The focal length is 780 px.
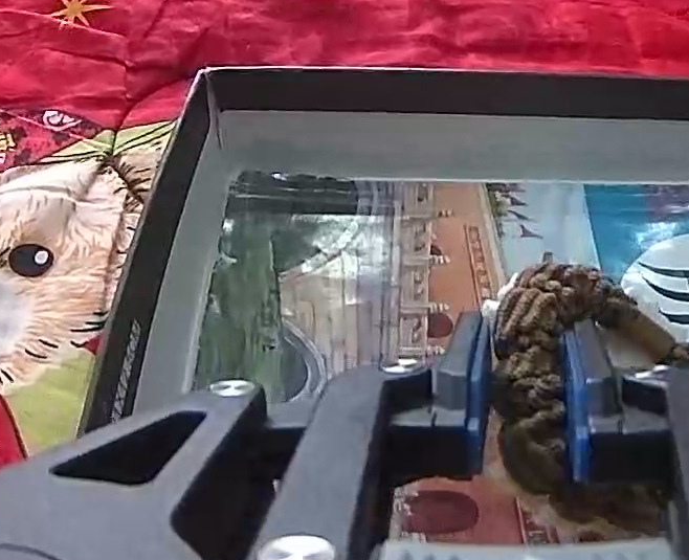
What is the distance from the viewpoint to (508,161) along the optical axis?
0.226 meters

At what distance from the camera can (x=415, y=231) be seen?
21.8 centimetres

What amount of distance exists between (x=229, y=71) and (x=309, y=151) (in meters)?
0.033

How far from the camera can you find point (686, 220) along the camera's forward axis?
21.6 cm

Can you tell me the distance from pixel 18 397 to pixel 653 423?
16.2 cm

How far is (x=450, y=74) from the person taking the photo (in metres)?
0.217

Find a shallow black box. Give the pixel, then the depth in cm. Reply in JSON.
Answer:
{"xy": [619, 85], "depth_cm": 21.5}

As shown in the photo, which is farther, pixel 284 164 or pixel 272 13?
pixel 272 13

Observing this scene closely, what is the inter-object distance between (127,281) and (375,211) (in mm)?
81

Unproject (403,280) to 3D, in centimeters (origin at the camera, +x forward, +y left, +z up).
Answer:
(20.7, -1.6, 0.0)

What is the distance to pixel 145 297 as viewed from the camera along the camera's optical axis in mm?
178

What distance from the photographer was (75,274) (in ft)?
0.728

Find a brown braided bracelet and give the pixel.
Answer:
(549, 317)

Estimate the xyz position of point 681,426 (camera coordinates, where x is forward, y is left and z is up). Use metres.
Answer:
(0.085, -0.039, -0.018)

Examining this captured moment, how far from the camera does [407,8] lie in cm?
30.1

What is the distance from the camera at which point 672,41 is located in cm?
28.6

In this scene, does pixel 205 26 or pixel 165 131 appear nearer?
pixel 165 131

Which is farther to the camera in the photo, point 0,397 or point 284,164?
point 284,164

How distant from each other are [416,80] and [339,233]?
0.162 feet
